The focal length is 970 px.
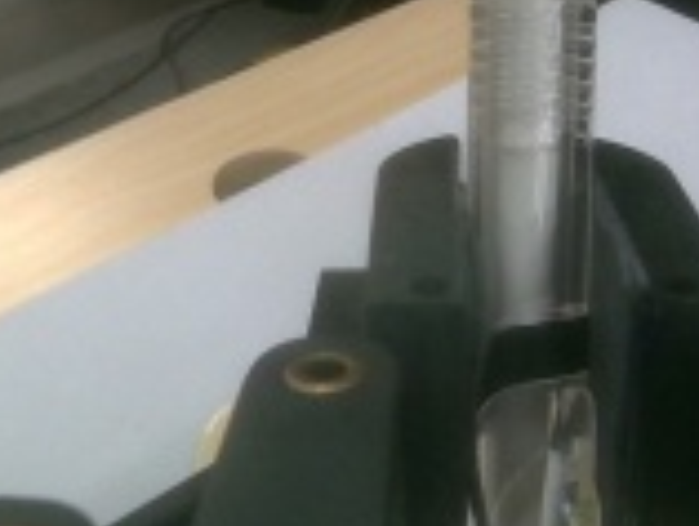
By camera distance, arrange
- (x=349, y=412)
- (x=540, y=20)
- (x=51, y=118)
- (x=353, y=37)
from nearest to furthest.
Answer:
(x=349, y=412)
(x=540, y=20)
(x=353, y=37)
(x=51, y=118)

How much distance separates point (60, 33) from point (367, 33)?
4.700ft

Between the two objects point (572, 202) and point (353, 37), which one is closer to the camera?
point (572, 202)

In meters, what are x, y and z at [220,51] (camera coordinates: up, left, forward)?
(0.398, 0.240, 1.806)

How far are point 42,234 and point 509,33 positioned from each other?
0.352 meters

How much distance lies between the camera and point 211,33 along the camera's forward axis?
184.9cm

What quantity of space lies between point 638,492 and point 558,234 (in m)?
0.026

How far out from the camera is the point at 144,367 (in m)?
0.334

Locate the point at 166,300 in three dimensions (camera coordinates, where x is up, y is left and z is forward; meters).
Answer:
(-0.013, 0.065, 0.356)

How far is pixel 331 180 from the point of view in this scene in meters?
0.410

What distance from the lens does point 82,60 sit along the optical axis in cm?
176.6

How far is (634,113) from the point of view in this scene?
0.451 metres

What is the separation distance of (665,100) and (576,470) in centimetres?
40.7

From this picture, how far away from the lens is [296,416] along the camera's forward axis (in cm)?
6.9

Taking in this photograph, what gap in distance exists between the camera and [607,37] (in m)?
0.502

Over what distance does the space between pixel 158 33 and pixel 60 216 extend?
4.916 feet

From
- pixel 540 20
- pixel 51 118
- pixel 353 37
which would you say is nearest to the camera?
pixel 540 20

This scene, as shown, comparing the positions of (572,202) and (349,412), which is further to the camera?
(572,202)

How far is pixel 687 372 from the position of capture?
76mm

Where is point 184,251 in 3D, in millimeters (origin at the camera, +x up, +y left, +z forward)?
(5, 62, 376)

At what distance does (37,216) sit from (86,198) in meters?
0.022

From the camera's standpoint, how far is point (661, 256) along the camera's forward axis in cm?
8.3
